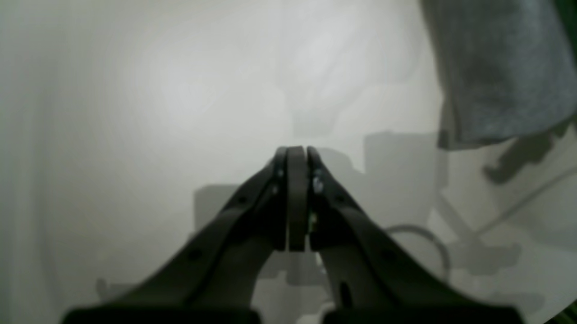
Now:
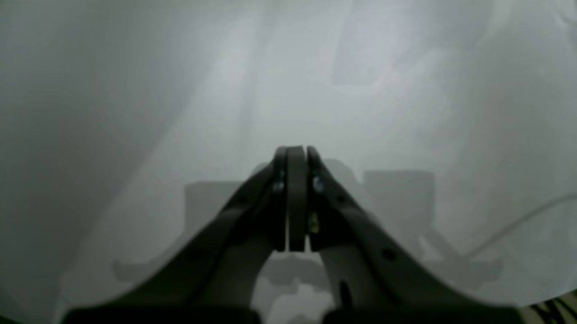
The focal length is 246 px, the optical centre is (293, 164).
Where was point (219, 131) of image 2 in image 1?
[65, 272]
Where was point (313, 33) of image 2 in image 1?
[124, 162]
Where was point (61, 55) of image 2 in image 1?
out of view
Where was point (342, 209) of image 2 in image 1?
on the gripper
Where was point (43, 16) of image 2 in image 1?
out of view
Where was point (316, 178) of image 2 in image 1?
on the gripper
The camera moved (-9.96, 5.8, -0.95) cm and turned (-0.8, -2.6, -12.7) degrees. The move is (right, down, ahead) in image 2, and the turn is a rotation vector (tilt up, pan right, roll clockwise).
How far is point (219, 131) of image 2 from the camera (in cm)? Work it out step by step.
In image 1: (65, 272)
Lens distortion: small
Corrected for the turn = (65, 272) rotated by (0.8, 2.6, 12.7) degrees = (69, 215)
Shift in x = 69 − 219 = -150 px
Pixels from centre = 69 − 293 = -224 px
Depth = (focal length × move right − pixels from centre × move ahead) / shift = (246 × (-9.96) − (-224) × (-0.95)) / (-150) = (-2450.16 − 212.8) / (-150) = -2662.96 / (-150) = 17.8 cm
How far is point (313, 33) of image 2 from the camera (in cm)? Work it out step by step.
In image 1: (124, 162)
Lens distortion: small
Corrected for the turn = (124, 162) rotated by (0.8, 2.6, 12.7) degrees = (144, 124)
Shift in x = 144 − 313 = -169 px
Pixels from centre = 144 − 293 = -149 px
Depth = (focal length × move right − pixels from centre × move ahead) / shift = (246 × (-9.96) − (-149) × (-0.95)) / (-169) = (-2450.16 − 141.55) / (-169) = -2591.71 / (-169) = 15.3 cm
